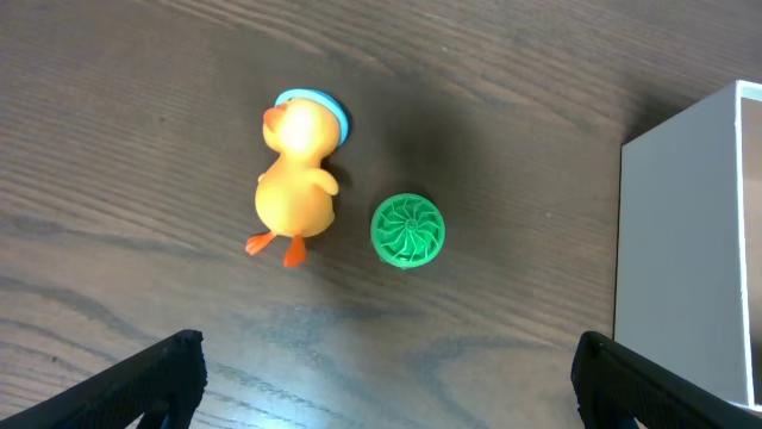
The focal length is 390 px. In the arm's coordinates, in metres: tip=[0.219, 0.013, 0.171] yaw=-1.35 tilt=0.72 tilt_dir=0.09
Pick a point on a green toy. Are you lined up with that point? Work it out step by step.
Green toy: pixel (408, 222)
Where the gripper would land if it went straight down: (352, 329)
Error right in the image ≈ 0.034 m
Error up in the image ≈ 0.071 m
Image right, in the arm's axes = (cos(yaw), sin(yaw)) = (cos(-1.35), sin(-1.35)) = (0.219, -0.976)
Image up, in the arm's axes = (-sin(yaw), cos(yaw)) = (0.976, 0.219)
Move = error right * image right + error up * image up = 0.034 * (0.219, -0.976) + 0.071 * (0.976, 0.219) = (0.077, -0.018) m
New position = tip + move = (0.219, 0.013) + (0.077, -0.018) = (0.296, -0.005) m
Length of the move = sqrt(0.077^2 + (-0.018)^2) = 0.079 m
Lined up (within 0.02 m)? 0.079 >= 0.02, so no
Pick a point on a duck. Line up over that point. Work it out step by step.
Duck: pixel (305, 123)
Where the gripper would land if it went straight down: (352, 329)
Error right in the image ≈ -0.037 m
Error up in the image ≈ 0.131 m
Image right, in the arm's axes = (cos(yaw), sin(yaw)) = (cos(-1.35), sin(-1.35)) = (0.219, -0.976)
Image up, in the arm's axes = (-sin(yaw), cos(yaw)) = (0.976, 0.219)
Move = error right * image right + error up * image up = -0.037 * (0.219, -0.976) + 0.131 * (0.976, 0.219) = (0.120, 0.065) m
New position = tip + move = (0.219, 0.013) + (0.120, 0.065) = (0.339, 0.078) m
Length of the move = sqrt(0.120^2 + 0.065^2) = 0.136 m
Lined up before moving (within 0.02 m)? 0.136 >= 0.02, so no
